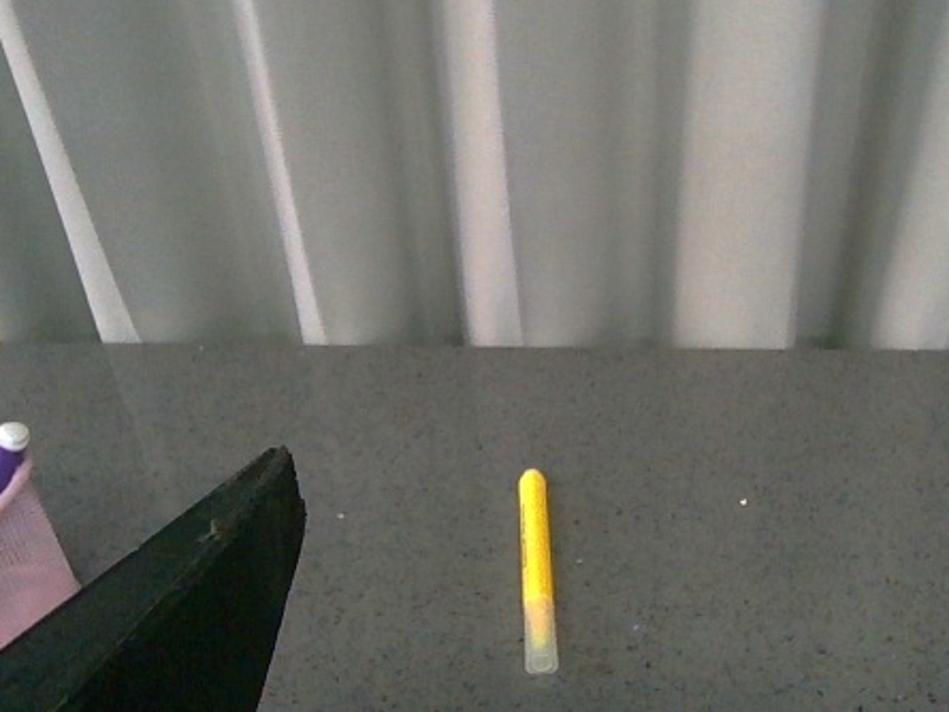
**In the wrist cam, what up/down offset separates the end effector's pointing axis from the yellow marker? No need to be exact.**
Down by 11 inches.

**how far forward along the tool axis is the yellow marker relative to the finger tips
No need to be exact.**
9 inches.

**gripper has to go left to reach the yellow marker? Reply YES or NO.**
YES.

